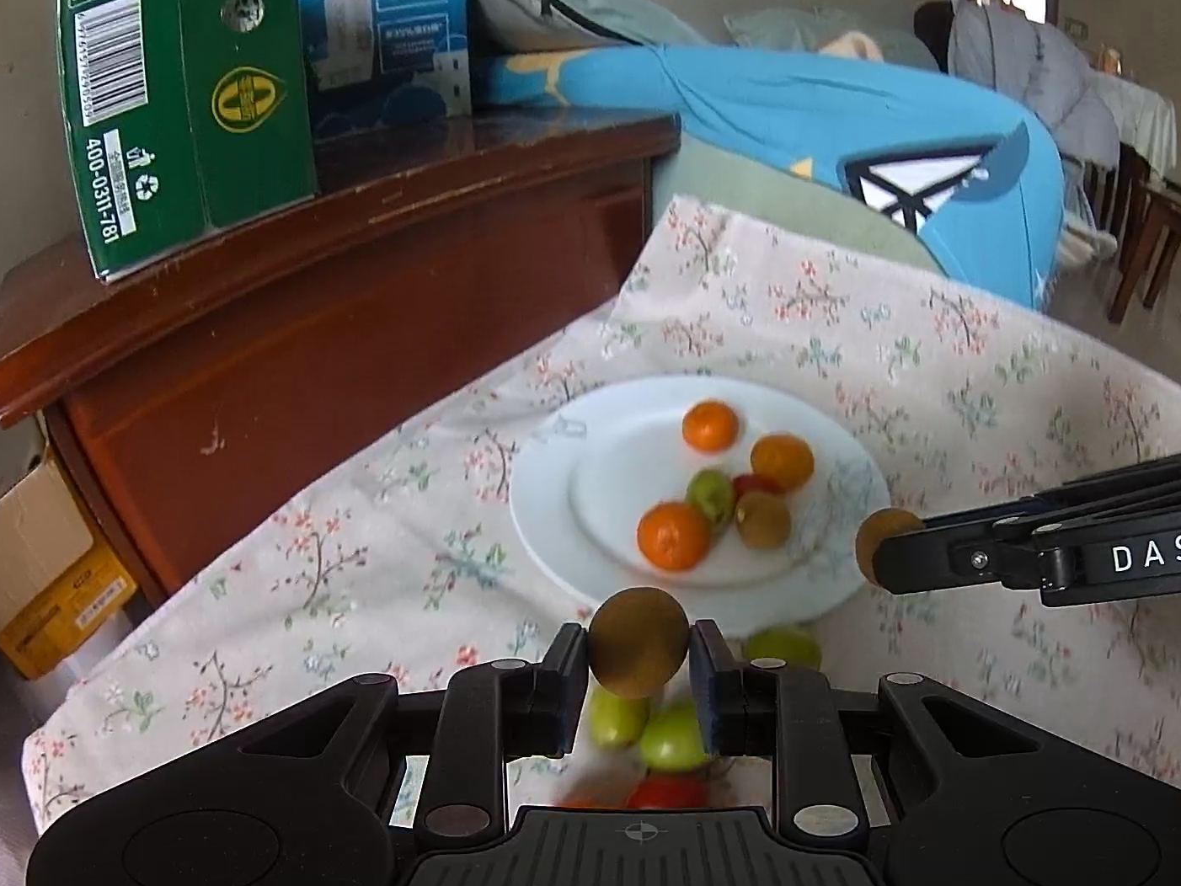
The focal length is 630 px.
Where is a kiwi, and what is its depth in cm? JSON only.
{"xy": [639, 627], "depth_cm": 14.5}
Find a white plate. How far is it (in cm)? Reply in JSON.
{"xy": [611, 453], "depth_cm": 36.5}
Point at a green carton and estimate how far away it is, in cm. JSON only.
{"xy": [180, 65], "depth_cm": 16.0}
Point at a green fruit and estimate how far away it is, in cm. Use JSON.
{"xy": [672, 742], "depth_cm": 21.3}
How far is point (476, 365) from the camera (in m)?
0.41
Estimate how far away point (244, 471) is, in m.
0.29
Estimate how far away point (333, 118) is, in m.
0.43
